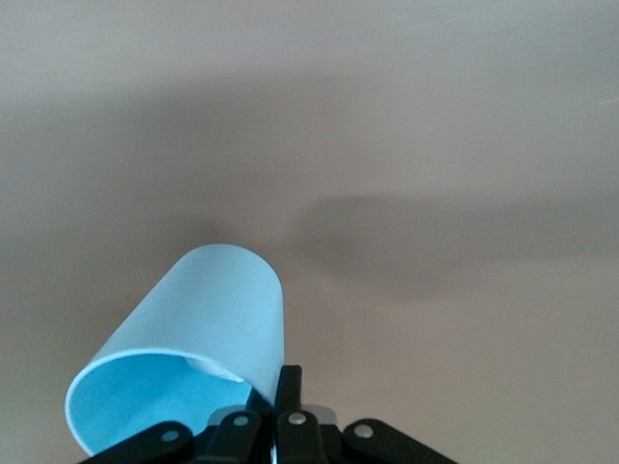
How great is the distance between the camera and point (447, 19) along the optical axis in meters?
0.213

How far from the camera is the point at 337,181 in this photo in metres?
0.257

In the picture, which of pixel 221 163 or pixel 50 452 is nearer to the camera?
pixel 221 163

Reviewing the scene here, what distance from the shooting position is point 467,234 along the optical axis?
26.5 cm

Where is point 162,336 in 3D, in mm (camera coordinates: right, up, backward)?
(-50, -35, -135)

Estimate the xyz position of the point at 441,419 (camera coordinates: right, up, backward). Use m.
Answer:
(0.113, -0.161, -0.341)

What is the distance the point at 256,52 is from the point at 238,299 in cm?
14.3

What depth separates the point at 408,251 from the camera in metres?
0.274

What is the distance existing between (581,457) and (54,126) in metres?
0.489

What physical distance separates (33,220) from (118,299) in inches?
3.24

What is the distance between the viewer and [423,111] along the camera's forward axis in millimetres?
234

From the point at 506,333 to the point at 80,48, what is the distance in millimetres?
340

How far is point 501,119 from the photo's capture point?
23.2cm

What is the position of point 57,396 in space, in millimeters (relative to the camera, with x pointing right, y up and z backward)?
(-233, -153, -366)

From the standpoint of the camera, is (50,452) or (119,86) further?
(50,452)

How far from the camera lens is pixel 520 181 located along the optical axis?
0.247 m

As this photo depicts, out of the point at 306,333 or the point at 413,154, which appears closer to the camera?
the point at 413,154

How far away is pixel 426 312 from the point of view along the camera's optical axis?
0.965 feet

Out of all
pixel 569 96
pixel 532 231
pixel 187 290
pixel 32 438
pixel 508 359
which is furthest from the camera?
pixel 32 438

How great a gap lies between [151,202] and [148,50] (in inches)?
3.75

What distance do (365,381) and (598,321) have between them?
0.176m

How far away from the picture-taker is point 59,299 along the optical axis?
316 mm

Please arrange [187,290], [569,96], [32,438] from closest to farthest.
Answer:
[187,290] → [569,96] → [32,438]
